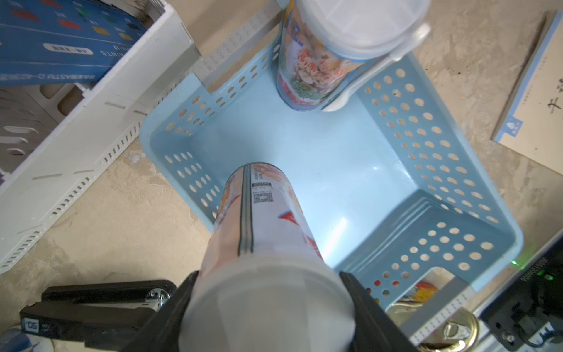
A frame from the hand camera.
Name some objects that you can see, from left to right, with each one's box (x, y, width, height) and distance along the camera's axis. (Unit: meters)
- white plastic basket: [0, 4, 199, 270], 0.156 m
- light blue plastic basket: [140, 38, 383, 270], 0.257 m

